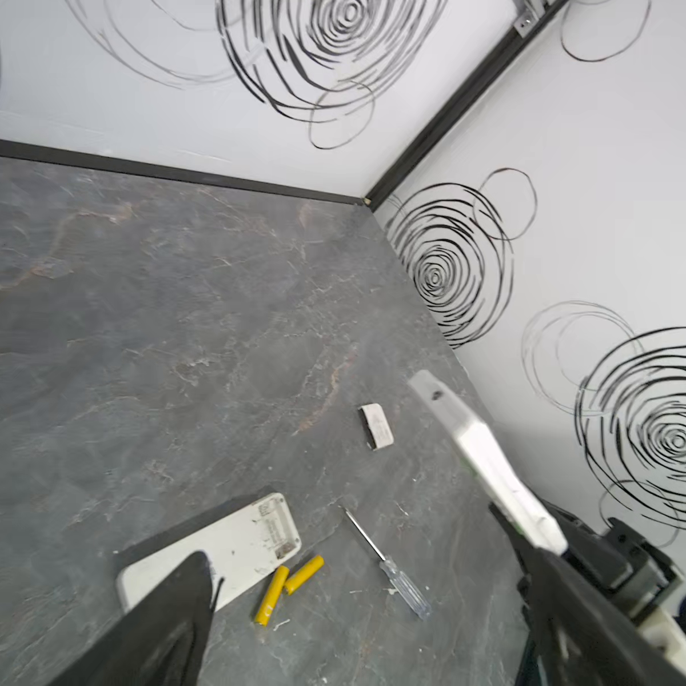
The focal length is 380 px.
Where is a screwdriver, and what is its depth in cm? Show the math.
Position in the image: (398, 577)
Edges: (344, 510), (428, 616)
Span in the image = sqrt((428 - 344)**2 + (616 - 510)**2) = 135 px
Actual span ~ 14.6 cm
Depth = focal length * actual span / span in the image = 380 * 14.6 / 135 = 41.1 cm
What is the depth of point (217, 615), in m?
0.295
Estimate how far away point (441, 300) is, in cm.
82.4
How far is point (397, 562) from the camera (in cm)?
43.1
